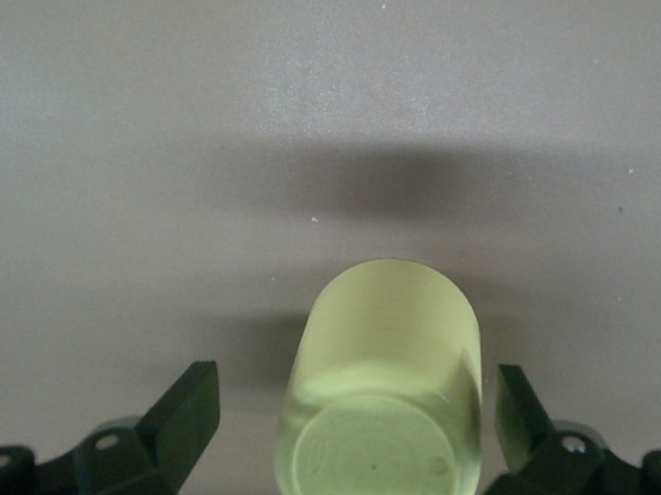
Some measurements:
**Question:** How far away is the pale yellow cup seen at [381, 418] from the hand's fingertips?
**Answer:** about 5 centimetres

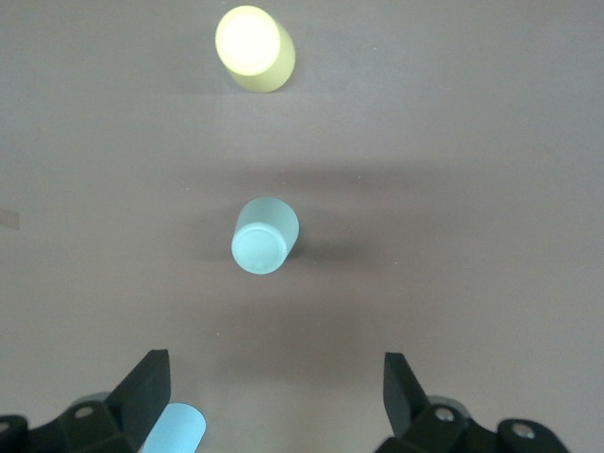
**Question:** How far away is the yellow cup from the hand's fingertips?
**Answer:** about 27 centimetres

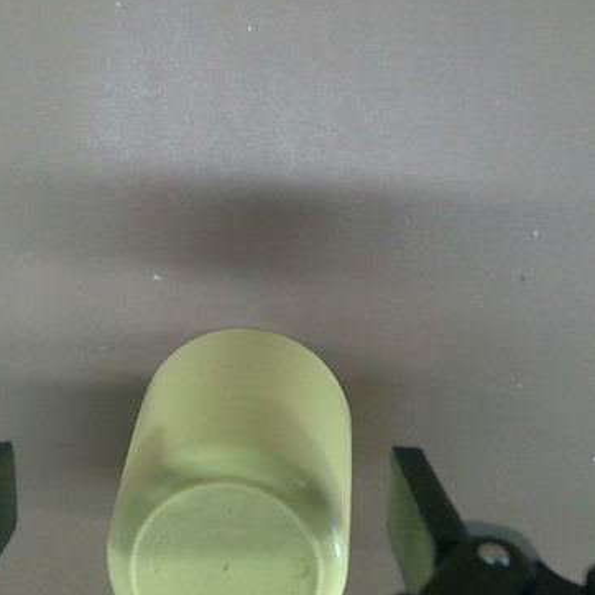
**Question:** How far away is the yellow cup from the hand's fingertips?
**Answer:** about 2 centimetres

